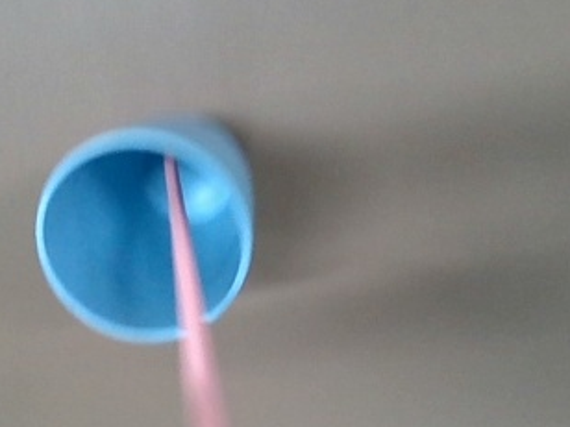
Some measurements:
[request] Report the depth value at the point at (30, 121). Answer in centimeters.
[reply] 35.0
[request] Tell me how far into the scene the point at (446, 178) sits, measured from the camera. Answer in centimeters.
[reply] 34.9
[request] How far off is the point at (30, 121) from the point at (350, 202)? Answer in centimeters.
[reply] 16.4
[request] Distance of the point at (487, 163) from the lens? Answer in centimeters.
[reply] 34.6
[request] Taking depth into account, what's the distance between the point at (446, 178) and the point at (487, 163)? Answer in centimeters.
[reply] 1.9
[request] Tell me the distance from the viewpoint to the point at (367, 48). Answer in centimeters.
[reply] 33.3
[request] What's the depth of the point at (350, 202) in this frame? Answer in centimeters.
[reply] 35.5
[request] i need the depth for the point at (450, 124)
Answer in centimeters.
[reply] 34.2
